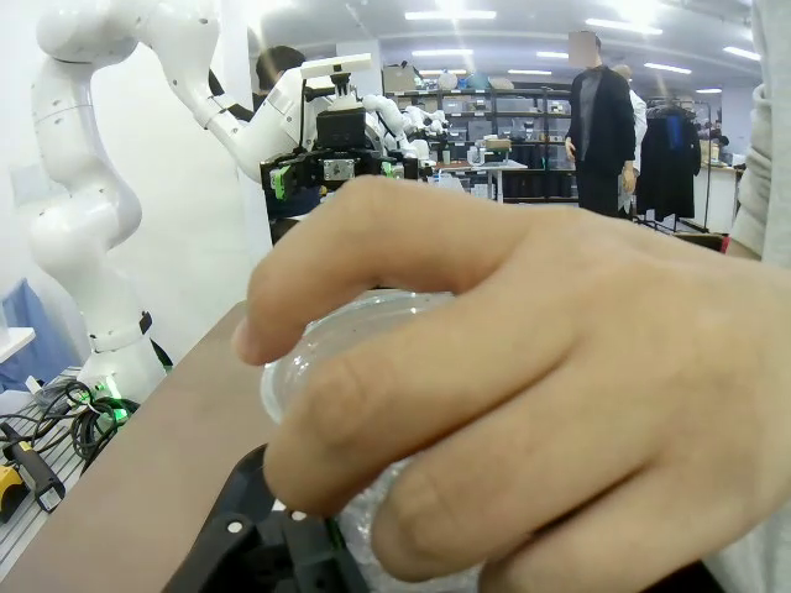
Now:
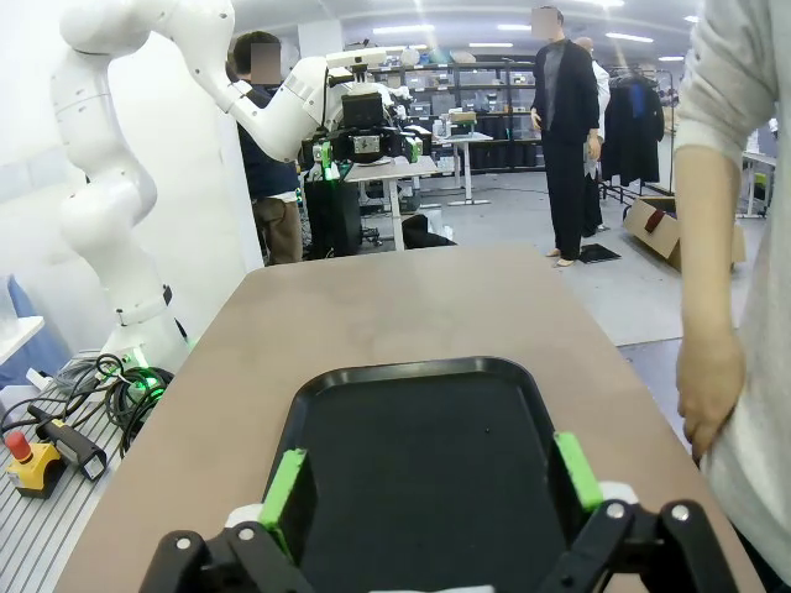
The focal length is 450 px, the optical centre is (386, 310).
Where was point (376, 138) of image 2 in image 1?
[350, 163]
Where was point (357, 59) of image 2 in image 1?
[336, 68]
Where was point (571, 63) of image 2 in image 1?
[608, 91]
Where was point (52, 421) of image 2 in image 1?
[19, 443]
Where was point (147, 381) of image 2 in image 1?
[115, 413]
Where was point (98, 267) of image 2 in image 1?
[70, 289]
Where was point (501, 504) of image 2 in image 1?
out of view
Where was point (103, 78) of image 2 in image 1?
[84, 88]
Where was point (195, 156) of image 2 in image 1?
[211, 171]
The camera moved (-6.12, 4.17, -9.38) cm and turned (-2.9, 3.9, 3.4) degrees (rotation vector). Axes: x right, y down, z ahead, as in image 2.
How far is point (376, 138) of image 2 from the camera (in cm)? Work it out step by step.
Match in image 1: (350, 163)
Lens distortion: too large to triangulate
Depth by eye ≈ 51.8 cm
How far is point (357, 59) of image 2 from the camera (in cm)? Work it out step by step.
Match in image 1: (336, 68)
Lens distortion: too large to triangulate
Depth by eye ≈ 54.2 cm
